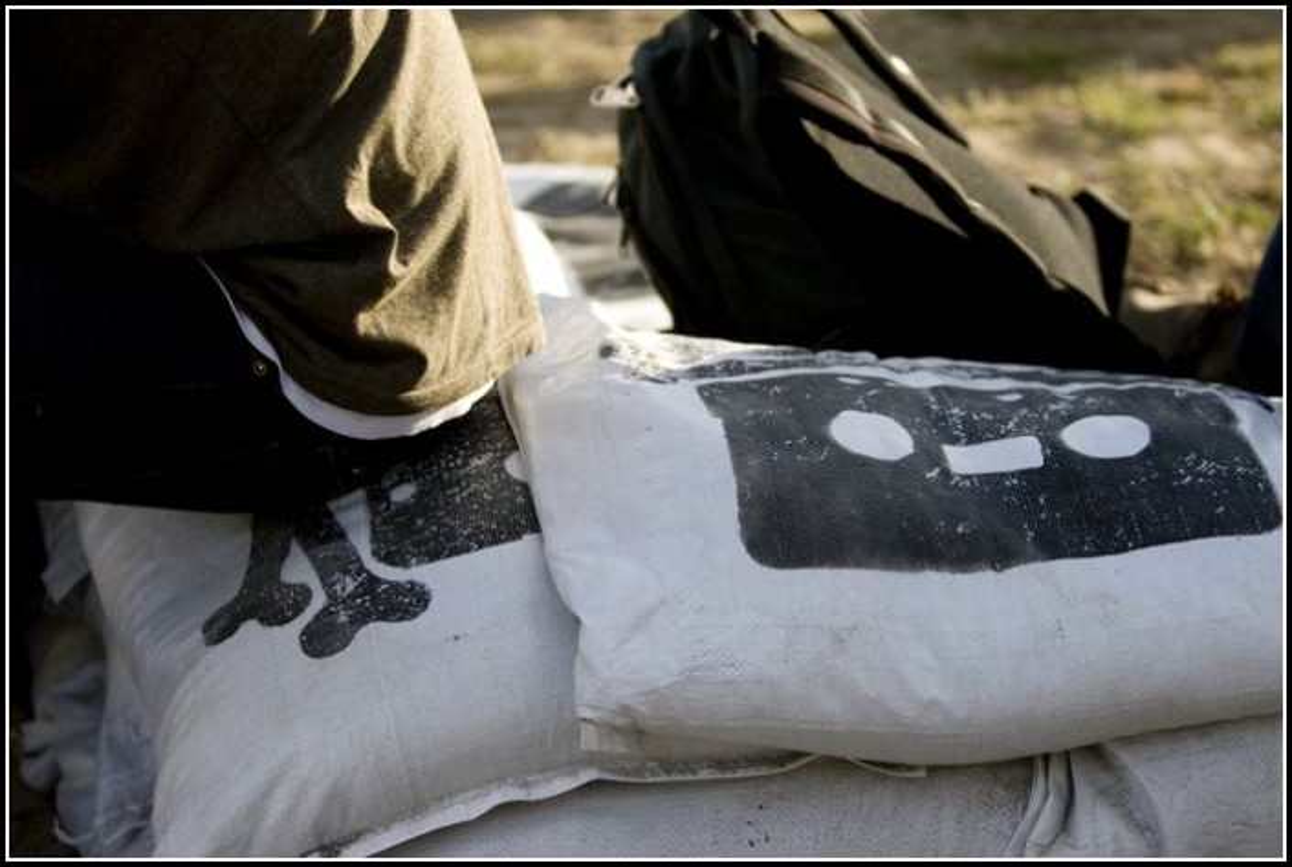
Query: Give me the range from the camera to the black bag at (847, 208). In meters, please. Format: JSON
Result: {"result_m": 1.391}
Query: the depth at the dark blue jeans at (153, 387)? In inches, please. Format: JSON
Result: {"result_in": 45.1}
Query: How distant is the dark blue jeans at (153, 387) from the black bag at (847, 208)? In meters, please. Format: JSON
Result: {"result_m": 0.478}
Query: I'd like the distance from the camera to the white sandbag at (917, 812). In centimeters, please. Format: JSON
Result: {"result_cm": 116.2}
